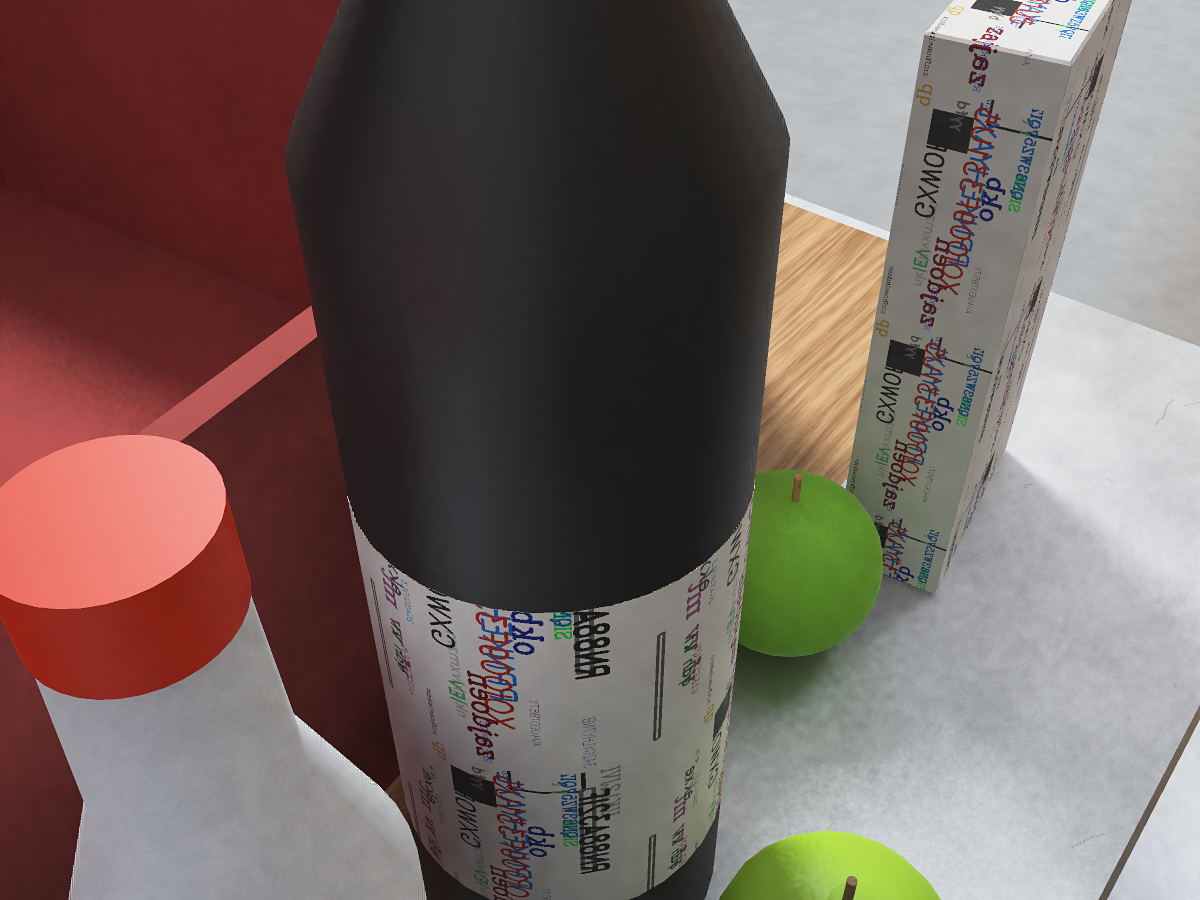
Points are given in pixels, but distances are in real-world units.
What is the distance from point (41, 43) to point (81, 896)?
1.564ft

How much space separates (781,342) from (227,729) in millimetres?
419

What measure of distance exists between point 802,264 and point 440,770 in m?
0.37

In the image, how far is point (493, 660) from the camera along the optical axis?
256 mm

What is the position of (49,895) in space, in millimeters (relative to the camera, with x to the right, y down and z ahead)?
(-118, 96, 275)

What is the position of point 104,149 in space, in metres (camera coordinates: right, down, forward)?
(-0.228, -0.138, 0.588)

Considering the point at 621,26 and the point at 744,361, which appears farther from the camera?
the point at 744,361

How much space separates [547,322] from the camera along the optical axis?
19.9cm

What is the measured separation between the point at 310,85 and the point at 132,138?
1.311ft

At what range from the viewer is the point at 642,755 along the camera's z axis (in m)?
0.28

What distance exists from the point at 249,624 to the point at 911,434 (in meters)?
0.29

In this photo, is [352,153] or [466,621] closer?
[352,153]

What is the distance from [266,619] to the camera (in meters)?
0.31

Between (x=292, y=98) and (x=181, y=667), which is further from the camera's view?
(x=292, y=98)

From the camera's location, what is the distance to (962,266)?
368 mm

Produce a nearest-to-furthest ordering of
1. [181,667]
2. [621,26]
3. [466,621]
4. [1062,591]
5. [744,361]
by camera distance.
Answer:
[181,667] → [621,26] → [744,361] → [466,621] → [1062,591]

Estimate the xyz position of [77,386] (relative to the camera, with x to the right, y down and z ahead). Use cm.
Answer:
(-21.8, -2.7, 53.6)

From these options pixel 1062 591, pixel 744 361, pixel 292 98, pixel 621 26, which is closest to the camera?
pixel 621 26

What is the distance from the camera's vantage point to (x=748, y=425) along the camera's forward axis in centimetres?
24.4

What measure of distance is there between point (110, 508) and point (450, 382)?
0.07 metres

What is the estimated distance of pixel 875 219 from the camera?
2394 millimetres

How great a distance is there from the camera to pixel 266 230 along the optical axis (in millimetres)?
556

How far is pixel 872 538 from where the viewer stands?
1.340ft
